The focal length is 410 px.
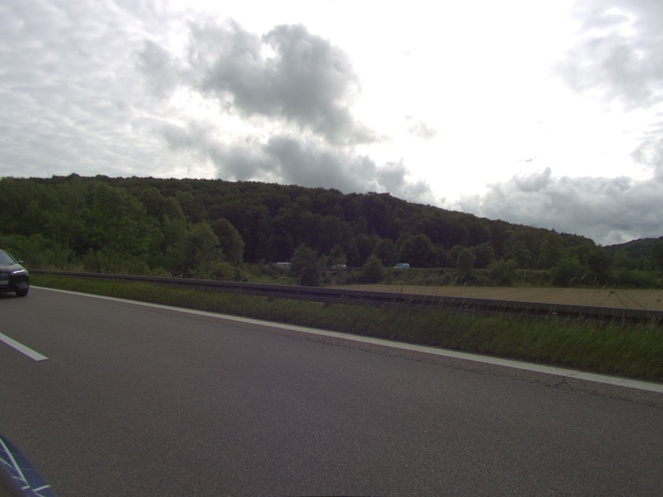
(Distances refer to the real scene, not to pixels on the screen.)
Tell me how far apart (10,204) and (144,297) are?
74.9m

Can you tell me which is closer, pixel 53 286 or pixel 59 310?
pixel 59 310

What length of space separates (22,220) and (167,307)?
77.5 metres

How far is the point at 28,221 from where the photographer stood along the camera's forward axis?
7214 centimetres

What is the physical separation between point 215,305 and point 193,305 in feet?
3.07

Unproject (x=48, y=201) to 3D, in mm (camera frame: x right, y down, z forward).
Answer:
(-51310, -8240, 75501)

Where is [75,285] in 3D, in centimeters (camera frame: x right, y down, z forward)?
(-1070, 150, 1741)

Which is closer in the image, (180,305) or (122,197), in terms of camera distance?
(180,305)

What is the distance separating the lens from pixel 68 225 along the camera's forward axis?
259 feet

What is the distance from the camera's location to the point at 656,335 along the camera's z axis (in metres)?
4.83

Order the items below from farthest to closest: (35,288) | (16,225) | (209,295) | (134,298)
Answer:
(16,225) > (35,288) > (134,298) > (209,295)

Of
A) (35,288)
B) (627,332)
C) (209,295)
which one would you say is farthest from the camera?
(35,288)

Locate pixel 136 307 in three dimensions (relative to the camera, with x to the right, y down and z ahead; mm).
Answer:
(-5423, 1598, 11557)

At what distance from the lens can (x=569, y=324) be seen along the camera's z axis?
5.49 meters

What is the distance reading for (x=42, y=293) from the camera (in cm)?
1638

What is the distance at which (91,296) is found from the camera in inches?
577

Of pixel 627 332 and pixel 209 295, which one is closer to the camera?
pixel 627 332

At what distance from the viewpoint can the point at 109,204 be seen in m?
72.2

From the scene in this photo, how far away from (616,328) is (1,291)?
20.3 meters

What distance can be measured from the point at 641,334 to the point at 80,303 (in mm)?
13411

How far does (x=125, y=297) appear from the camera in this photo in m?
13.9

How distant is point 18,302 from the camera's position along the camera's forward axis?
12.9 meters

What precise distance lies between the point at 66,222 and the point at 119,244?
13.9 meters
